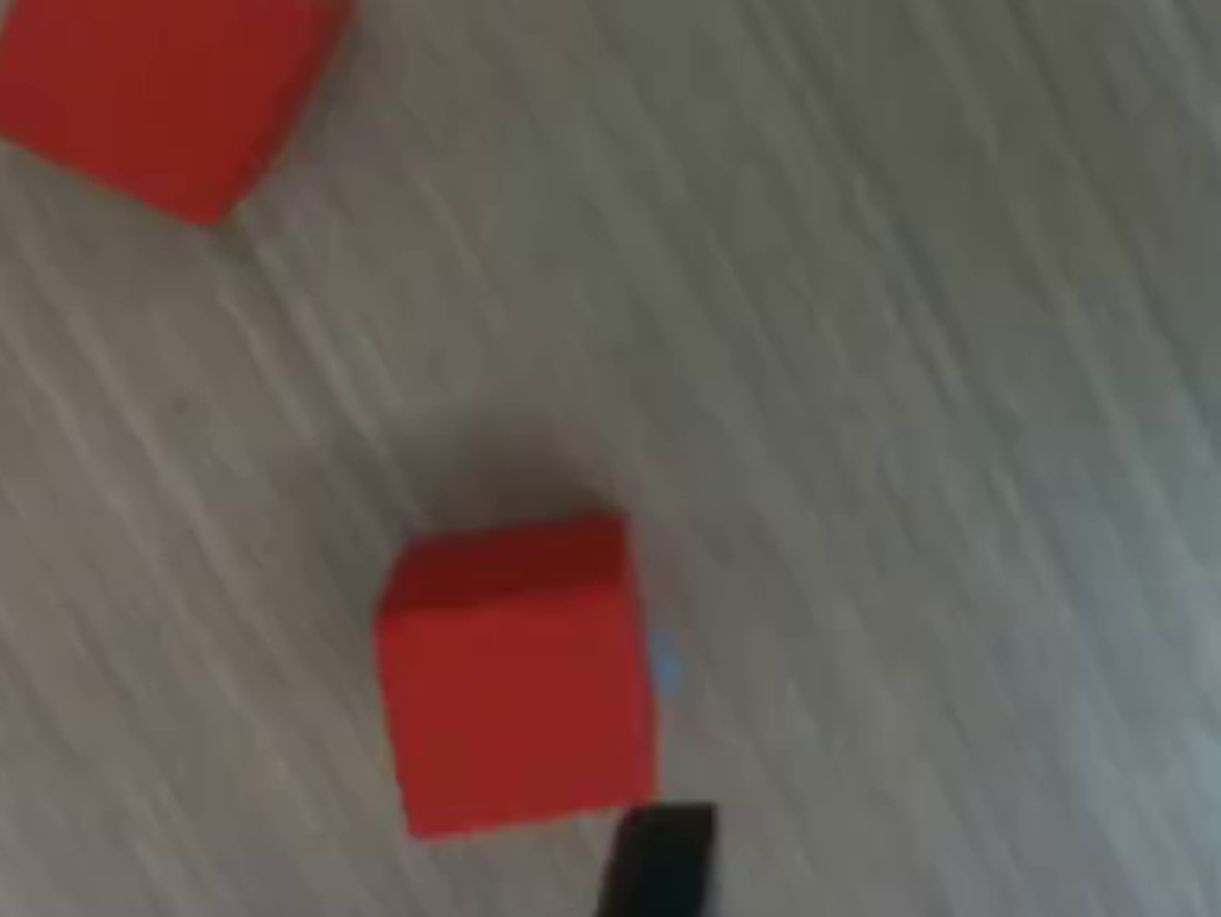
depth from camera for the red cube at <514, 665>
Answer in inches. 7.8 inches
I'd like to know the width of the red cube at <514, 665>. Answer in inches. 1.1 inches
